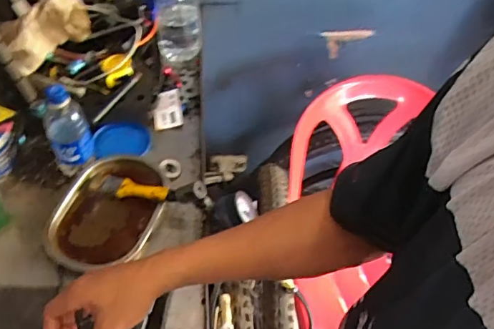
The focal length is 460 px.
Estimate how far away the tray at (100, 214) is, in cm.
71.5
